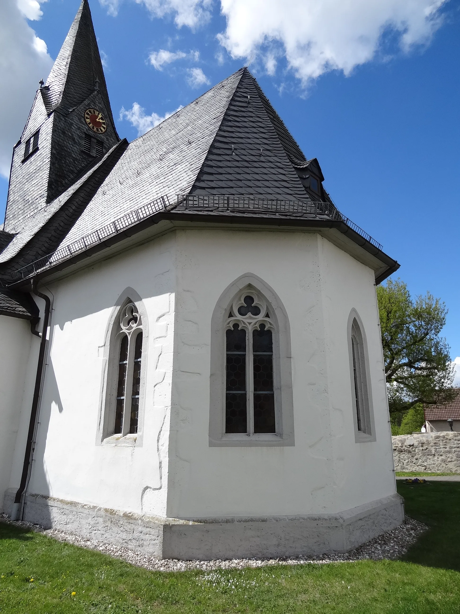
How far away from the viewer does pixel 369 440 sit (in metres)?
7.16

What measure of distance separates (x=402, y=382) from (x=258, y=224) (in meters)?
18.0

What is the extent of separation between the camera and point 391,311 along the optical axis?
22688 mm

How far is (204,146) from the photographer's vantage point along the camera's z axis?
28.2 feet

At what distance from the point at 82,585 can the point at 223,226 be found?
16.7ft

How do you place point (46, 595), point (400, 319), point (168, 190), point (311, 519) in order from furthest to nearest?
point (400, 319)
point (168, 190)
point (311, 519)
point (46, 595)

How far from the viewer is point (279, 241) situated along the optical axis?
22.9ft

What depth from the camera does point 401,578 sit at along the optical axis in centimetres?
495

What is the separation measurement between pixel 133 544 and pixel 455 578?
4.04 m

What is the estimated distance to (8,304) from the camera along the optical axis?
9.41m

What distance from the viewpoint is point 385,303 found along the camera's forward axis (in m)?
22.8

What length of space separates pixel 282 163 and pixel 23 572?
7525 mm

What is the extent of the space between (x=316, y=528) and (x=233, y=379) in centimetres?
231

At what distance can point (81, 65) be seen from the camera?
728 inches

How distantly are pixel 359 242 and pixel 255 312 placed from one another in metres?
2.49

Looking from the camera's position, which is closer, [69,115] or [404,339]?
[69,115]

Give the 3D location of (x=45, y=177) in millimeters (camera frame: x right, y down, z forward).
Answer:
(-6194, -4337, 14367)

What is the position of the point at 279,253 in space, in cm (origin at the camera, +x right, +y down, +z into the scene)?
(80, -87, 693)

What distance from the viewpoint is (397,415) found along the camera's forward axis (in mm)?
34875

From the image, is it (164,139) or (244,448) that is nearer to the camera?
(244,448)

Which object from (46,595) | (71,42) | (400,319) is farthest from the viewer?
(400,319)

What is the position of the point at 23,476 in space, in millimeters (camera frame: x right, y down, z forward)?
(-4029, 3295, 8359)

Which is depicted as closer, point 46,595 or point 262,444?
point 46,595
